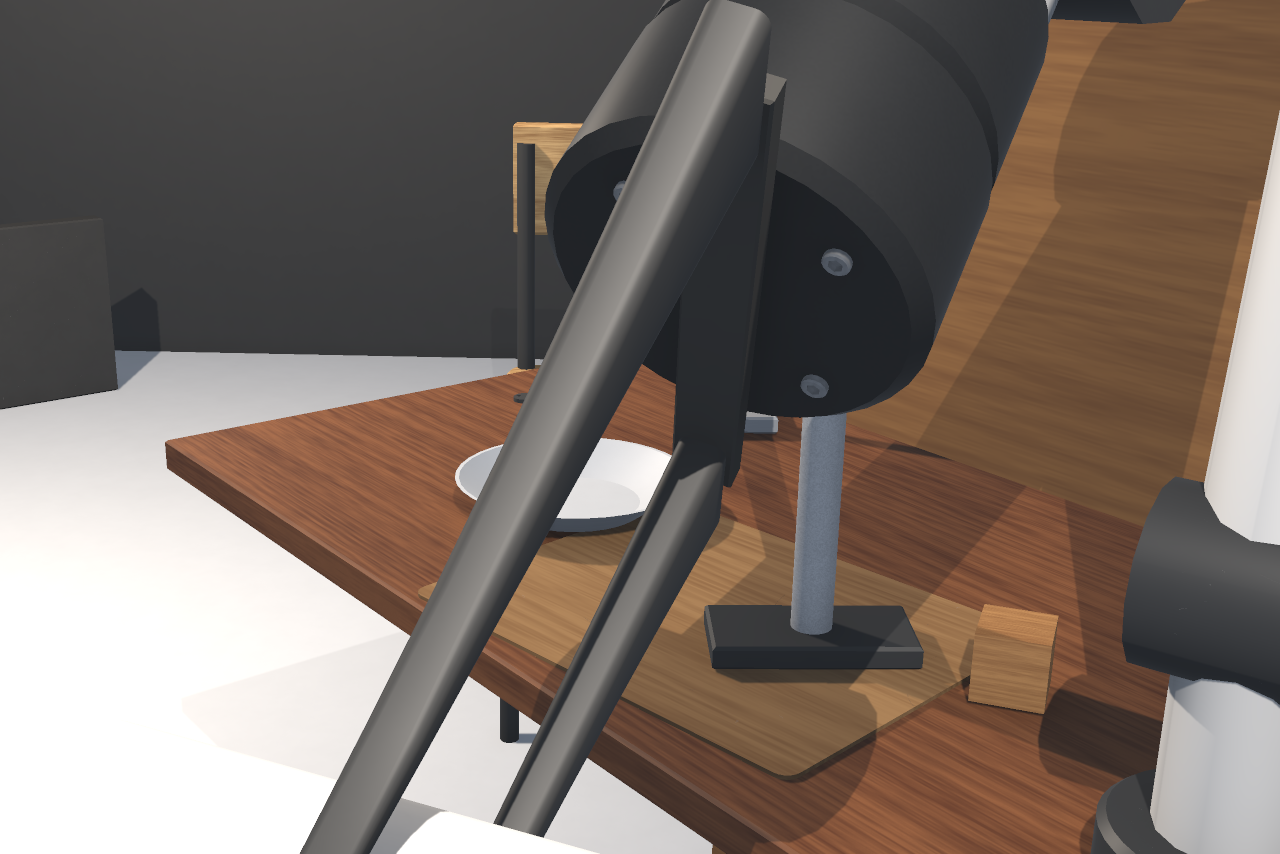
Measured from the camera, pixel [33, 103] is 397 centimeters away.
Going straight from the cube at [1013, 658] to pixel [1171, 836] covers 18 centimeters.
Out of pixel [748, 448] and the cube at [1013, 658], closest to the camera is the cube at [1013, 658].
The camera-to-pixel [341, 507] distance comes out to 115 centimeters.
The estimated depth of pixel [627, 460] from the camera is 121 centimeters.
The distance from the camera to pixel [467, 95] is 397 centimeters.
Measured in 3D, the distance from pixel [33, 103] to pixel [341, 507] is 326 centimeters.
